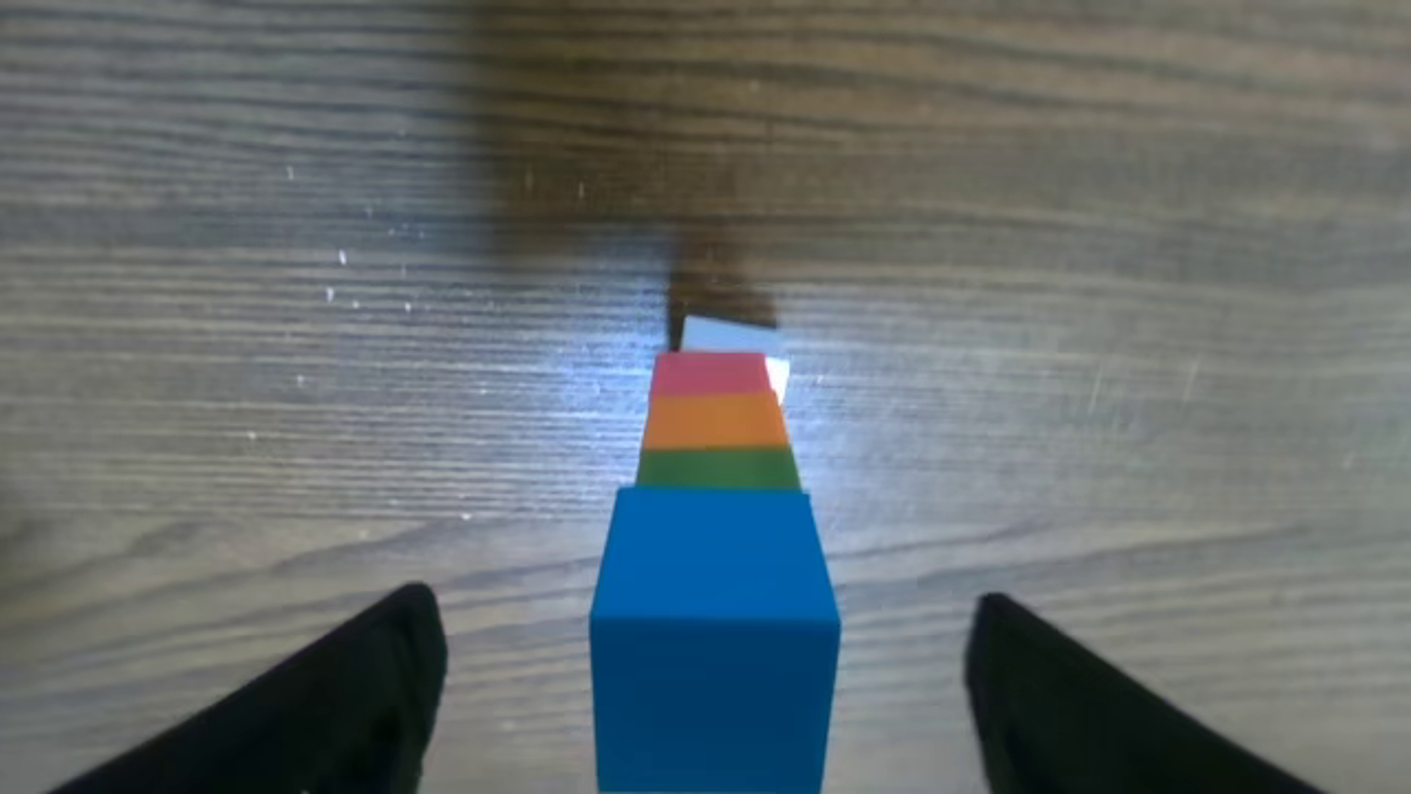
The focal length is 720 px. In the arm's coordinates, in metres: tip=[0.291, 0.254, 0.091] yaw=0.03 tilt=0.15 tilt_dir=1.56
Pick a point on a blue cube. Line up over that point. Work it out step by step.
Blue cube: at (713, 627)
Where the gripper would land: (704, 626)
Error right in the picture ≈ 0.001 m
Error up in the picture ≈ 0.009 m
Picture right, in the arm's axes = (cos(yaw), sin(yaw)) = (cos(0.03), sin(0.03)) = (1.000, 0.030)
Picture up, in the arm's axes = (-sin(yaw), cos(yaw)) = (-0.030, 1.000)
Move = error right × picture right + error up × picture up = 0.001 × (1.000, 0.030) + 0.009 × (-0.030, 1.000) = (0.001, 0.009) m
Goal = tip + move = (0.291, 0.254) + (0.001, 0.009) = (0.292, 0.263) m
Distance to move = √(0.001² + 0.009²) = 0.009 m
Already lined up (within 0.02 m)? 0.009 < 0.02, so yes
